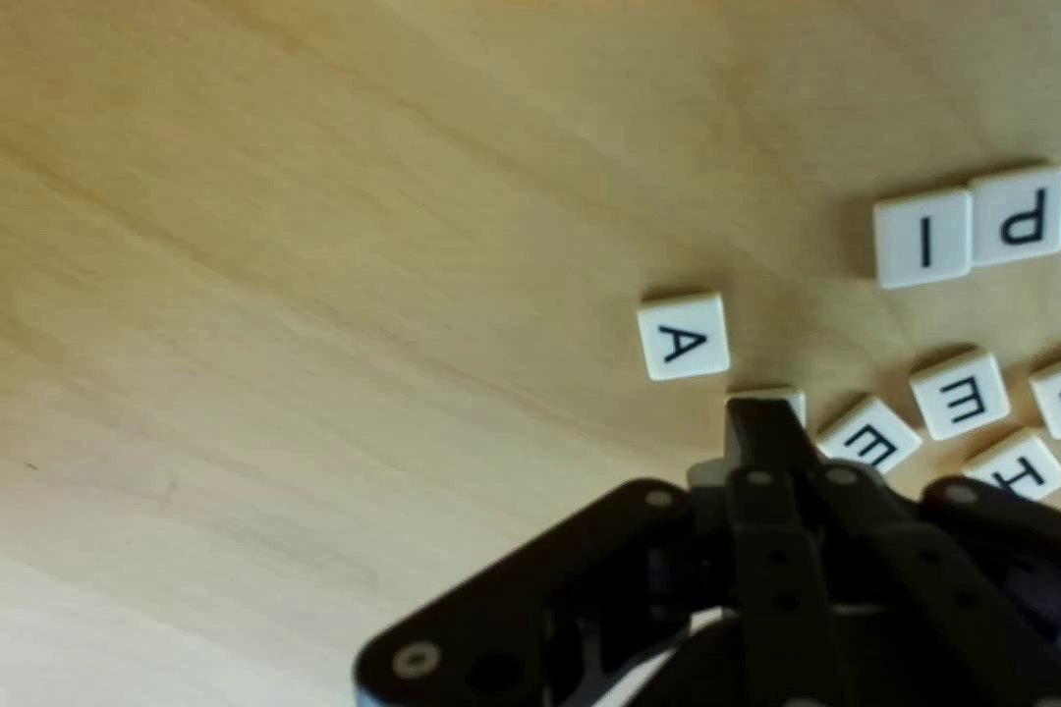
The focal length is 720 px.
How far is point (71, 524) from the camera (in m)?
0.201
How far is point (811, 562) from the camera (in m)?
0.096
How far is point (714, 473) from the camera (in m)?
0.153
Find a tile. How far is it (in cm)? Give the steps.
Pixel: (1024, 194)
Edges: (1019, 170), (1023, 258)
Size in the image = √((1023 - 1019)² + (258 - 170)²) = 88 px
Actual size ≈ 1.9 cm
Distance = focal length × actual size / size in the image = 720 × 1.9 / 88 = 15.5 cm
